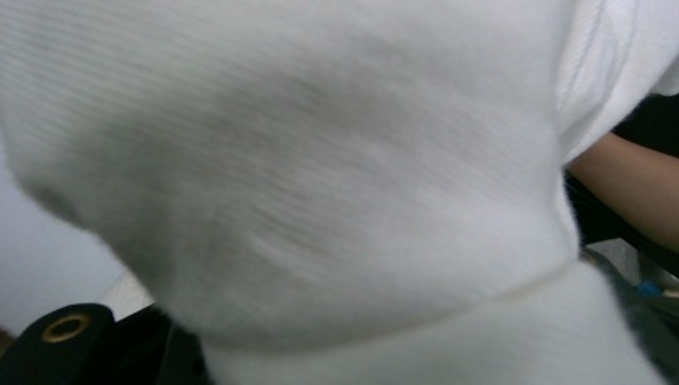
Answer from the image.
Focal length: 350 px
Question: I'd like the distance from the camera to the point at (53, 284).
A. 74 mm B. 189 mm C. 303 mm D. 118 mm
Answer: C

Question: What depth does the camera see the point at (61, 281) at?
A. 1428 mm B. 660 mm C. 305 mm
Answer: C

Question: Give me the depth of the point at (76, 281).
A. 183 mm B. 309 mm
Answer: B

Question: If I'm looking through this camera, how far away is the point at (52, 241)?
A. 314 mm B. 679 mm C. 67 mm D. 145 mm
Answer: A

Question: What distance separates the point at (61, 281) from the point at (52, 241)?
A. 25 mm B. 39 mm
Answer: B

Question: Report the depth value at the point at (39, 246).
A. 632 mm B. 442 mm C. 310 mm
Answer: C

